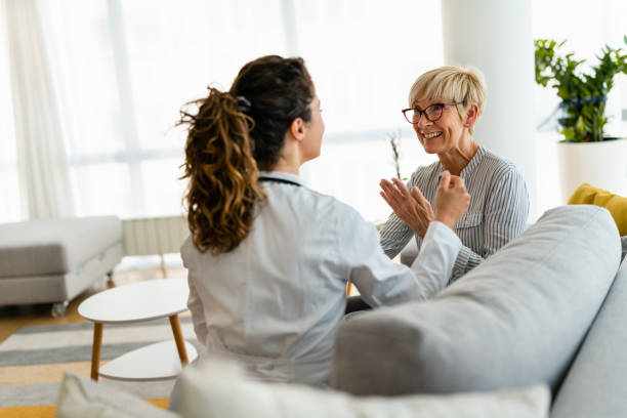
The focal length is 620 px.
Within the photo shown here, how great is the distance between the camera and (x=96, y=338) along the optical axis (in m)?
2.77

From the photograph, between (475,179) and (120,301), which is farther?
(120,301)

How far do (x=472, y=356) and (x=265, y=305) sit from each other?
537 mm

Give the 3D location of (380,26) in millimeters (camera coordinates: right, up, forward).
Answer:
(538, 1466, 5008)

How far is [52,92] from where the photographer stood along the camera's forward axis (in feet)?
17.1

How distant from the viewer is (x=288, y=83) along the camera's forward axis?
1.38 meters

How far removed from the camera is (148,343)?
11.6ft

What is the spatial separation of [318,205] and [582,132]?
12.9ft

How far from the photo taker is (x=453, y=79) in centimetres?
209

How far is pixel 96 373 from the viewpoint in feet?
9.02

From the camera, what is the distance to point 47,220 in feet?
16.0

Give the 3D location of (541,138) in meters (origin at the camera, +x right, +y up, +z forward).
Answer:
(2.14, 0.66, 5.87)

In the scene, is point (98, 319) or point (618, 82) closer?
point (98, 319)

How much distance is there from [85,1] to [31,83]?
818mm

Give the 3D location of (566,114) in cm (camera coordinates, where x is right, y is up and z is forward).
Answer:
(201, 76, 498)

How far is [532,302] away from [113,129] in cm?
493

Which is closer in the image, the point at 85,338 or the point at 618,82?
the point at 85,338

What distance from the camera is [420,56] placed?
5.02 meters

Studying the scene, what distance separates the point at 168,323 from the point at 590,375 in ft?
10.7

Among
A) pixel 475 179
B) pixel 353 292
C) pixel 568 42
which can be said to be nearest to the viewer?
pixel 475 179

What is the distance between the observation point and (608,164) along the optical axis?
4496 mm

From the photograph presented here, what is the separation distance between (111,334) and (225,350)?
2709 mm

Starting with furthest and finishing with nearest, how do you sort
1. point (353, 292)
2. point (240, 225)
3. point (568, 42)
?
point (568, 42), point (353, 292), point (240, 225)
